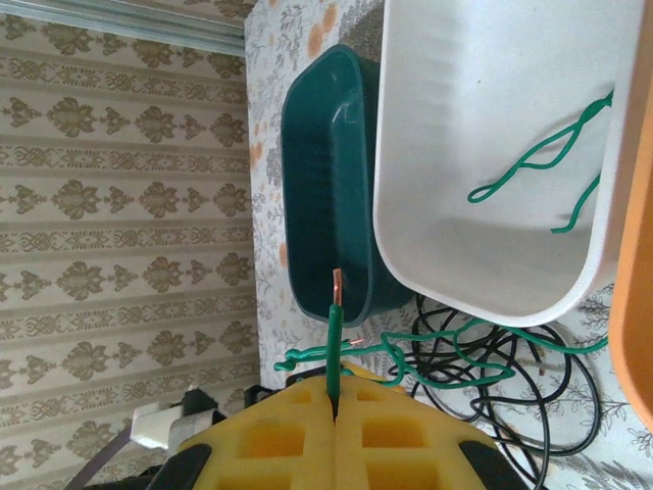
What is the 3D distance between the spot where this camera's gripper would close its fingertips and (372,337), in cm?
34.2

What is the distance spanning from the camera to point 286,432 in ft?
0.236

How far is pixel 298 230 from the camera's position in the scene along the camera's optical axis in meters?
0.447

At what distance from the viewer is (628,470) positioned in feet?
0.713

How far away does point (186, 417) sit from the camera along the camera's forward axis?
200mm

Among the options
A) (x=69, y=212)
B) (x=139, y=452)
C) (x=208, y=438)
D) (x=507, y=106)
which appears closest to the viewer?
(x=208, y=438)

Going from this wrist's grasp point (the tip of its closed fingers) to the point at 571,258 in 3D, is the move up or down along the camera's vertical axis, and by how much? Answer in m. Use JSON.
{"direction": "up", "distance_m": 0.027}

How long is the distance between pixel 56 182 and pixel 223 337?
409 mm

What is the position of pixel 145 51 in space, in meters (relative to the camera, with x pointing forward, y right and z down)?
(0.731, -0.342, -0.358)

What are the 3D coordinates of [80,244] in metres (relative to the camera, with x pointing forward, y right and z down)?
(0.685, -0.433, 0.000)

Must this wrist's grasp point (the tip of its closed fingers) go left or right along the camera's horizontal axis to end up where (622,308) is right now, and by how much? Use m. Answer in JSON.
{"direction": "right", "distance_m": 0.116}

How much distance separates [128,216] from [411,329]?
1.912ft

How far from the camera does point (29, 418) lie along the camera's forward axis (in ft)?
2.137

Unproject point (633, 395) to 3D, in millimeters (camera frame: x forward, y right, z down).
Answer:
(155, 120, 59)

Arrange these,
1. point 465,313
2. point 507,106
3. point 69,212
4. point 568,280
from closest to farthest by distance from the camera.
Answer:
point 568,280 < point 507,106 < point 465,313 < point 69,212

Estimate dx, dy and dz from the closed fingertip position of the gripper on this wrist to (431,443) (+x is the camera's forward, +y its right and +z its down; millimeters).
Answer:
(-30, 15, -4)

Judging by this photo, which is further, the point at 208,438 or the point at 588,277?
the point at 588,277

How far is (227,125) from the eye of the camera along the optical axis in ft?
2.647

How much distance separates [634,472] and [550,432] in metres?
0.046

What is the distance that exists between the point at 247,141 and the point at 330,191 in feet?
1.410

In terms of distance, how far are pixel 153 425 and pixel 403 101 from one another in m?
0.259

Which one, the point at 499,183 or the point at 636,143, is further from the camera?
the point at 499,183

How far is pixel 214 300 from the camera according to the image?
798 mm

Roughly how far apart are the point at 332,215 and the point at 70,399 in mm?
583

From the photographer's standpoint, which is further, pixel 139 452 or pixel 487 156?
pixel 139 452

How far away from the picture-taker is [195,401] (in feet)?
0.691

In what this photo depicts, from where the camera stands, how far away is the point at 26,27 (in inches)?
25.41
